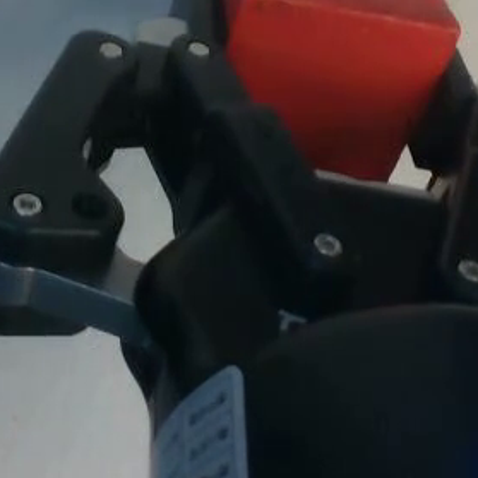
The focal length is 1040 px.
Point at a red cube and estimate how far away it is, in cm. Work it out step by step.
Location: (329, 31)
Endpoints: (224, 21), (445, 67)
Size in the image = sqrt((445 - 224)**2 + (67 - 21)**2) = 226 px
Real size ~ 4.6 cm
Distance from the camera = focal length * real size / size in the image = 1040 * 4.6 / 226 = 21.2 cm
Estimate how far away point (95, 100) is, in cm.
18.0
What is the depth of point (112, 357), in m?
0.413
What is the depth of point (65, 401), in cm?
42.6
